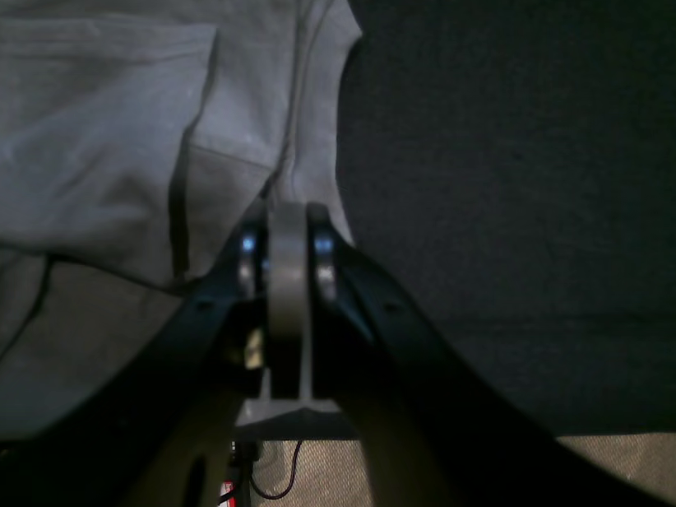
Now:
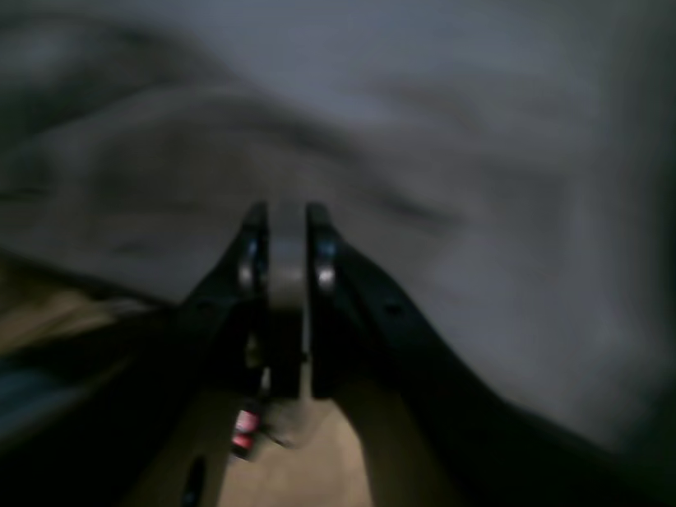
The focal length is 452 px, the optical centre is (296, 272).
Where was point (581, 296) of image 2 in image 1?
hidden
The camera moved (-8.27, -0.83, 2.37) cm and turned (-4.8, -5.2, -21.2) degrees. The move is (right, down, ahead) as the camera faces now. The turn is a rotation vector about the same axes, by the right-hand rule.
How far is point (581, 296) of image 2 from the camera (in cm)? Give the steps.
Same point in image 1: hidden, so can't triangulate
Estimated depth ≈ 18.4 cm
